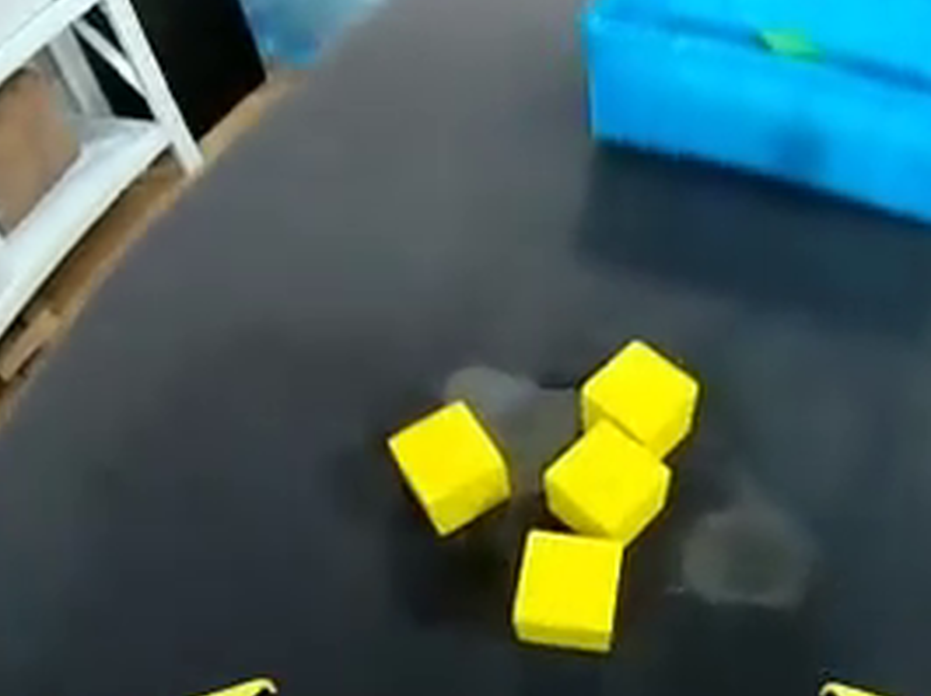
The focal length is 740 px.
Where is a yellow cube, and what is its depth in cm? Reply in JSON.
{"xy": [453, 466], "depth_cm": 24.8}
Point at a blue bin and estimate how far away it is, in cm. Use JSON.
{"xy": [855, 29], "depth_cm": 39.1}
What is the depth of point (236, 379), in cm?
30.7
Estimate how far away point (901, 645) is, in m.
0.231
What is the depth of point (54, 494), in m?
0.282
